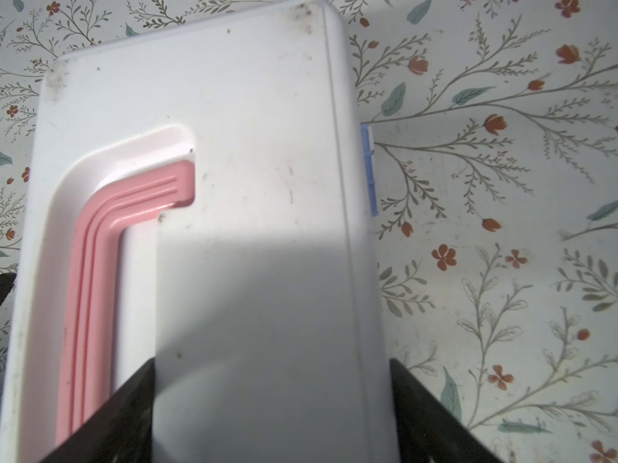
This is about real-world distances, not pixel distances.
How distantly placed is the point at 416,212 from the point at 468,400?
123 mm

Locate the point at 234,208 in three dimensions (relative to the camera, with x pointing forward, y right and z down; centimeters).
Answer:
(8.6, -2.6, -0.7)

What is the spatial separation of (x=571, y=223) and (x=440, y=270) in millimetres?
91

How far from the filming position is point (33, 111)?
245 mm

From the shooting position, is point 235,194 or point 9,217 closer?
point 235,194

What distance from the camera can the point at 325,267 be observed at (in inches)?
3.23

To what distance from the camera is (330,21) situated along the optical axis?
0.099 metres

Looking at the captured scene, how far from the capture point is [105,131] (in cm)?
9.3

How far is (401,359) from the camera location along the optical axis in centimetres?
19.7

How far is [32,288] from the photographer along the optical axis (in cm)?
8.4

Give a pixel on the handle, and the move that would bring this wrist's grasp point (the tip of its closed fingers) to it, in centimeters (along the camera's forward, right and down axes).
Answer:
[94, 281], offset (-0.6, -6.7, -3.1)

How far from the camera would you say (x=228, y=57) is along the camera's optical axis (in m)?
0.097

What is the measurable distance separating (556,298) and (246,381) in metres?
0.219

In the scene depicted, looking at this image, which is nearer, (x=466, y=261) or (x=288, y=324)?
(x=288, y=324)

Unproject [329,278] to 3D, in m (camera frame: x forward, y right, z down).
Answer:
(0.082, 0.005, 0.013)

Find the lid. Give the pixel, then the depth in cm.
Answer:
[258,160], 8.9 cm

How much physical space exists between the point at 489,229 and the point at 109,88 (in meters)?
0.245

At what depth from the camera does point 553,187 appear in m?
0.210
